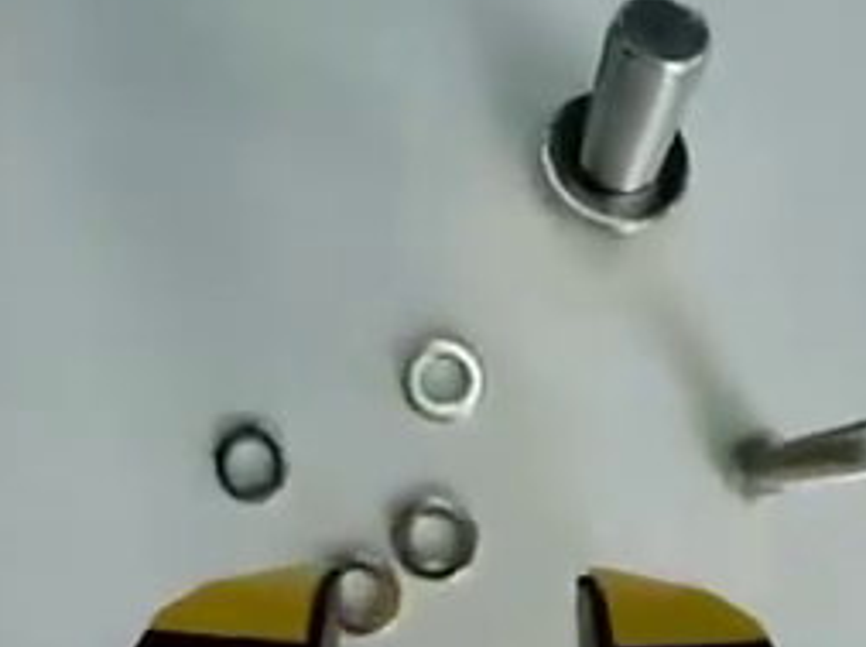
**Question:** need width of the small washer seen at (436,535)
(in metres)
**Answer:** 0.019 m

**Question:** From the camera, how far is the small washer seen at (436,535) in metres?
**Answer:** 0.156 m

